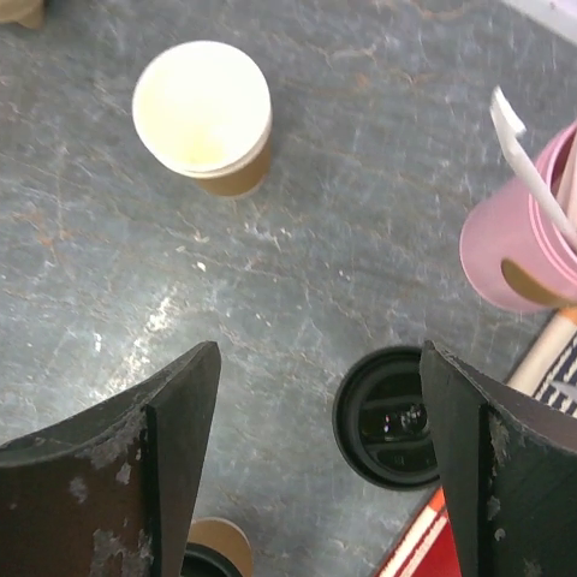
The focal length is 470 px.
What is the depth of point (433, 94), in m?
0.414
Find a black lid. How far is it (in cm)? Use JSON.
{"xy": [380, 415], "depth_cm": 28.1}
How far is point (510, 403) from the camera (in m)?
0.095
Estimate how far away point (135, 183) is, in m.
0.404
